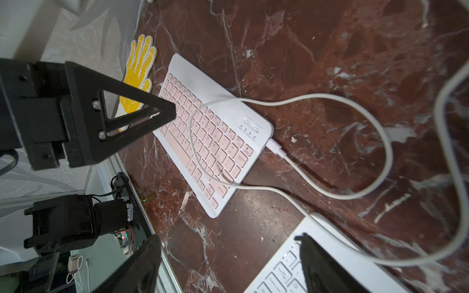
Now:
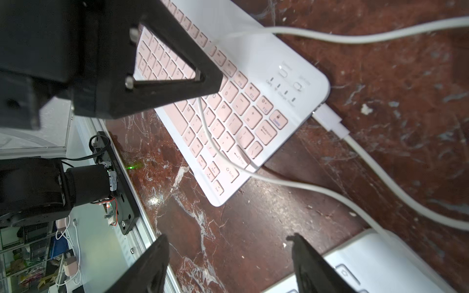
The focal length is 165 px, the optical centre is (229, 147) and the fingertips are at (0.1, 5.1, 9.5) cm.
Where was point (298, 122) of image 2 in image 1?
[259, 150]
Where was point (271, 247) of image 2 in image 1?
[253, 243]
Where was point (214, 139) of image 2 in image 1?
[209, 167]
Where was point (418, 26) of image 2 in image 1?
[308, 95]
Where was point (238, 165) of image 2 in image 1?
[226, 183]
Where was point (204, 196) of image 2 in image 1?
[204, 212]
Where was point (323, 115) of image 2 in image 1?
[271, 145]
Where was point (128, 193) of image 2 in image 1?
[143, 222]
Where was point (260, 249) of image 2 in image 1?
[246, 246]
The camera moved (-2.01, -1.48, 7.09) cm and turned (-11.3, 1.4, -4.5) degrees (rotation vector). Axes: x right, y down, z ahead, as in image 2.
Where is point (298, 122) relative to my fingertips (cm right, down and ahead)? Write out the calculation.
Same point in image 1: (259, 150)
Lens distortion: small
Corrected for the turn = (259, 150) rotated by (11.3, -1.4, 4.5) degrees = (256, 119)
Parallax in x = 256 - 298 = -42 px
Pixels from centre = 256 - 229 = 27 px
Depth = (focal length · move right - pixels from centre · move ahead) / parallax = (165 · (-2.01) - 27 · 7.09) / (-42) = (-331.65 - 191.43) / (-42) = -523.08 / (-42) = 12.5 cm
Right of the camera = (x - centre x) · depth / focal length = (298 - 229) · 12.5 / 165 = 5.2 cm
Down from the camera = (y - centre y) · depth / focal length = (122 - 147) · 12.5 / 165 = -1.9 cm
From the fingertips = (right, down, depth) - fingertips = (5.2, -1.9, 12.5) - (0.1, 5.1, 9.5) = (5.1, -7.0, 3.0) cm
Would the fingertips close on that exact spot? no
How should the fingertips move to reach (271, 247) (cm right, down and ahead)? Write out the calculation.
Same point in image 1: (253, 243)
Lens distortion: small
Corrected for the turn = (253, 243) rotated by (11.3, -1.4, 4.5) degrees = (241, 205)
Parallax in y = 205 - 247 = -42 px
Pixels from centre = 205 - 147 = 58 px
Depth = (focal length · move down - pixels from centre · move ahead) / parallax = (165 · (-1.48) - 58 · 7.09) / (-42) = (-244.2 - 411.22) / (-42) = -655.42 / (-42) = 15.6 cm
Right of the camera ≈ 4.0 cm
Down from the camera ≈ 8.9 cm
From the fingertips = (right, down, depth) - fingertips = (4.0, 8.9, 15.6) - (0.1, 5.1, 9.5) = (3.9, 3.8, 6.1) cm
Would the fingertips close on that exact spot? no
